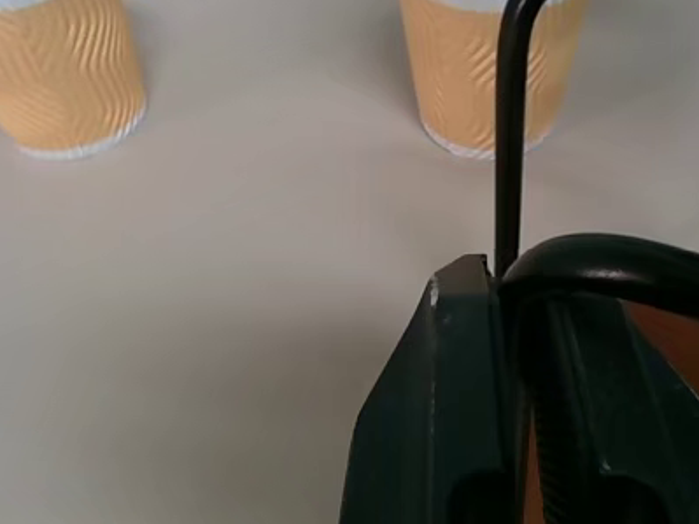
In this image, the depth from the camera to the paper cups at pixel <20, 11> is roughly 22.8 cm.
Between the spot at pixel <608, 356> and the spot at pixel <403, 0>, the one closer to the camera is the spot at pixel <608, 356>.
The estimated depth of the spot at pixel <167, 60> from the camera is 31.4 cm.
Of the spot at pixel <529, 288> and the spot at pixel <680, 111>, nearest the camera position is the spot at pixel <529, 288>.
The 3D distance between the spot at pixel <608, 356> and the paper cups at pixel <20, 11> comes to 22.5 cm.
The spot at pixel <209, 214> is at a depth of 25.5 cm.
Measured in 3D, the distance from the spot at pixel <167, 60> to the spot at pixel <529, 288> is 27.5 cm.
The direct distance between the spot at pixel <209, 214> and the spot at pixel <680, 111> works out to 18.7 cm.
